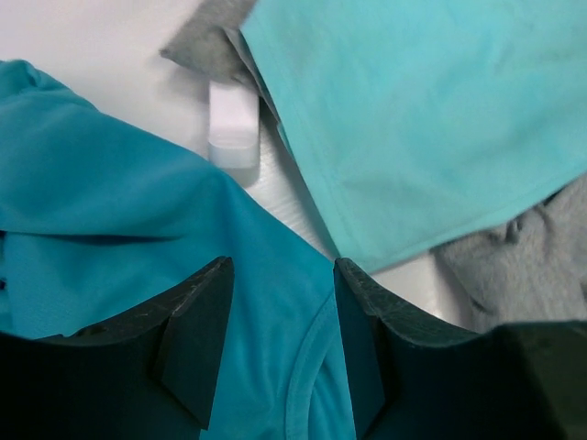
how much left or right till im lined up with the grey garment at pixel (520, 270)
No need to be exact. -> Right 136mm.
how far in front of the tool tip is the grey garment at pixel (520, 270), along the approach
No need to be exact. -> Around 27mm.
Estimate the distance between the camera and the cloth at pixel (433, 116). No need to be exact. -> Around 213mm.
